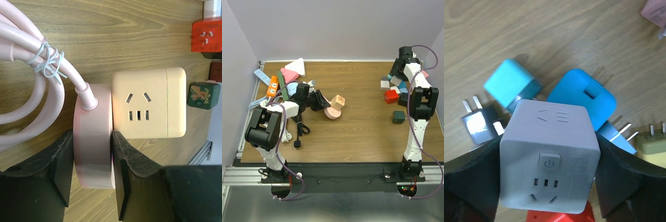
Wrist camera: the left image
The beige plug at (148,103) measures 0.06 metres across.
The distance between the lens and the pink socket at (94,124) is 0.14 metres.
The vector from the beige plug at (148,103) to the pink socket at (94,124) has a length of 0.05 metres.
